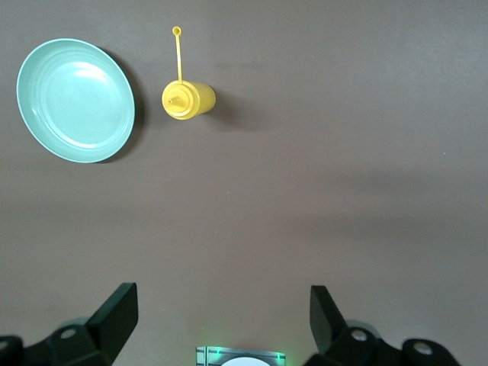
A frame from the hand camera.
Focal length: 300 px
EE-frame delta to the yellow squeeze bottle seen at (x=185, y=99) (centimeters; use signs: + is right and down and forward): -6.0, -13.9, +20.9
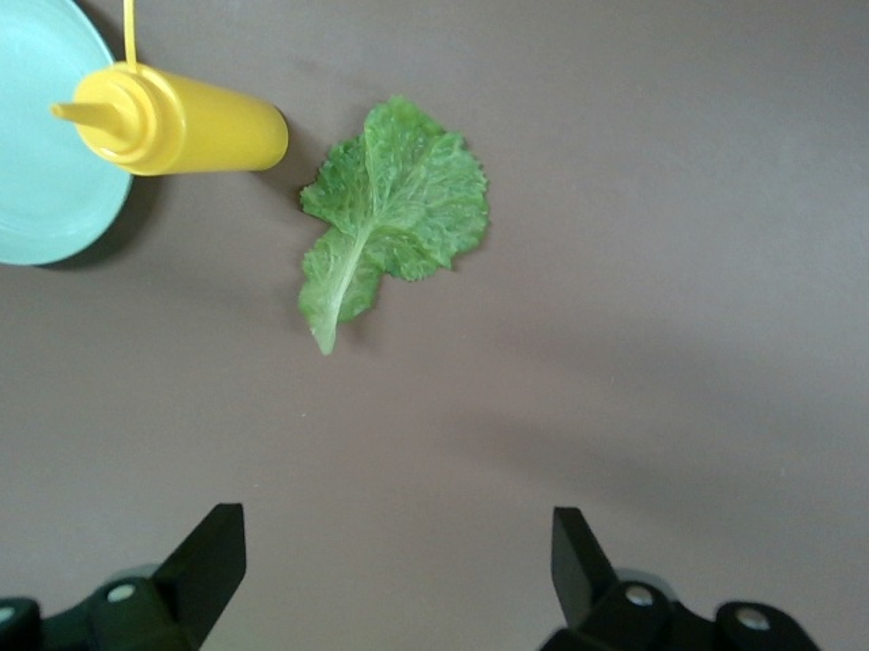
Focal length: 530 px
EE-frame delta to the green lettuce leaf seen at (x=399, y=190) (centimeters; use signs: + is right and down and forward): -1.3, -12.9, +20.3
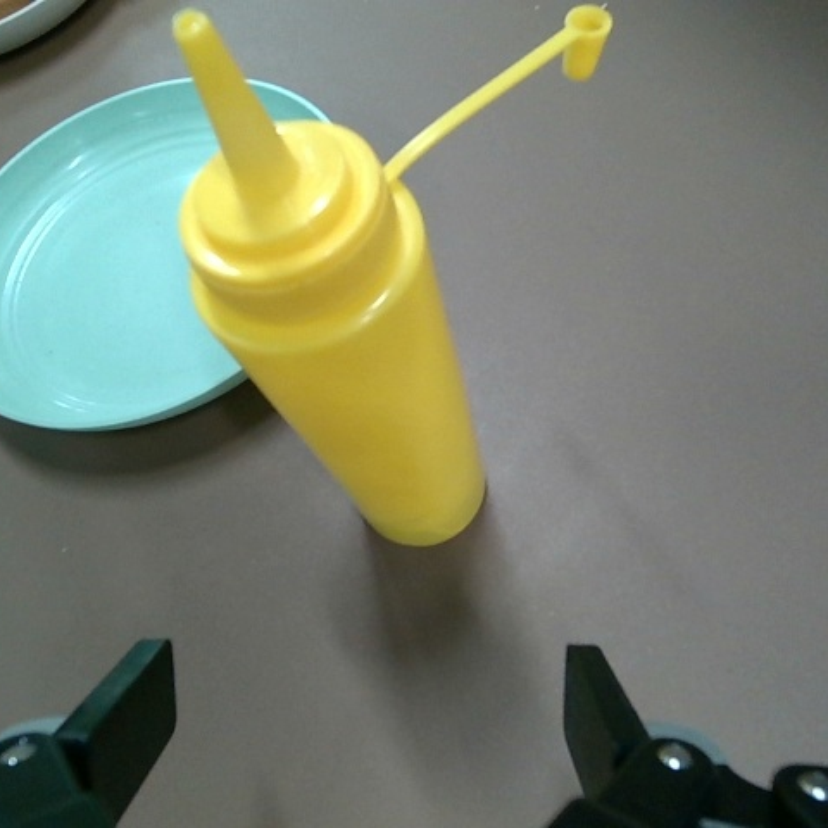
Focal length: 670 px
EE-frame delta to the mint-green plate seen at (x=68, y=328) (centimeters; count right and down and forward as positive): -14.9, -8.3, +15.3
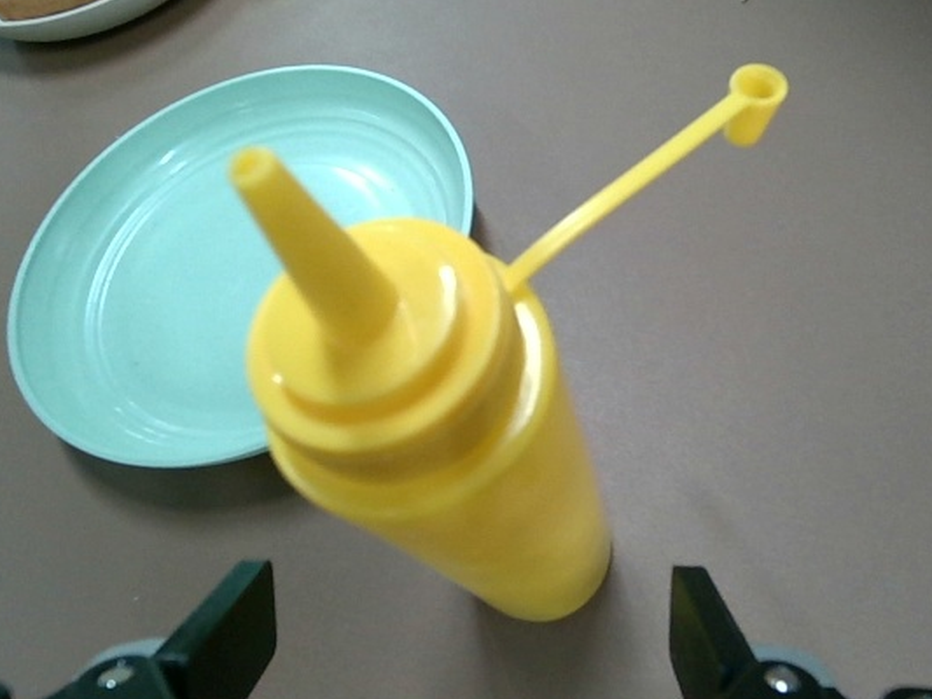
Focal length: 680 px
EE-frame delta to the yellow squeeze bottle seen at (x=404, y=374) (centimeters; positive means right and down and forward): -0.5, -6.3, -7.2
